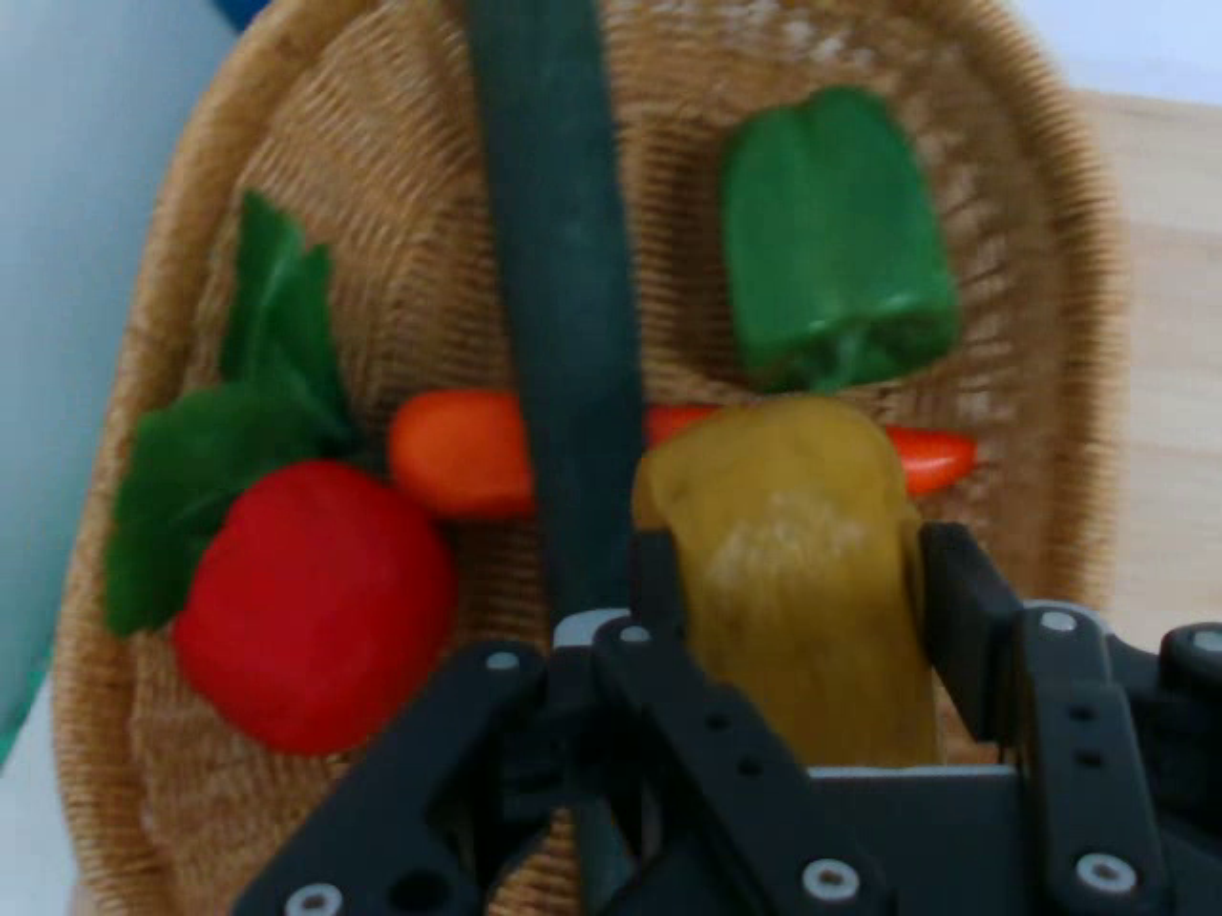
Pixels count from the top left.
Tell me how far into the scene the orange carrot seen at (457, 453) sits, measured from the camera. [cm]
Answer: 33.9 cm.
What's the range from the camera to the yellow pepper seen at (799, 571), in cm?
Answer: 18.7 cm.
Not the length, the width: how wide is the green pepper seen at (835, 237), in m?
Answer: 0.057 m.
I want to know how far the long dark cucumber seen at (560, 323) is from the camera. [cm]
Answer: 30.4 cm.
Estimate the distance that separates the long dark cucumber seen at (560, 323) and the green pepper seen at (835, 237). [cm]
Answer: 7.8 cm.
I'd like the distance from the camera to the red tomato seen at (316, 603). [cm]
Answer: 30.6 cm.
